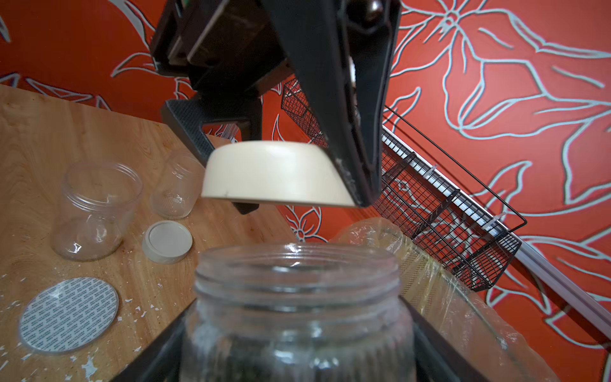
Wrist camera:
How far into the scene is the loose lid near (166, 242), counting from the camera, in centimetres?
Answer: 39.4 cm
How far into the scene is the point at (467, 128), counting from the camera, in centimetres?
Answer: 47.1 cm
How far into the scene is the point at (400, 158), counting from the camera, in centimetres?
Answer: 53.0 cm
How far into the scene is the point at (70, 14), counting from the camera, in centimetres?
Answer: 46.0 cm
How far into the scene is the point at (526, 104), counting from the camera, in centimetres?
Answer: 41.9 cm
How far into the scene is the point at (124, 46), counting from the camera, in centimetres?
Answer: 54.6 cm
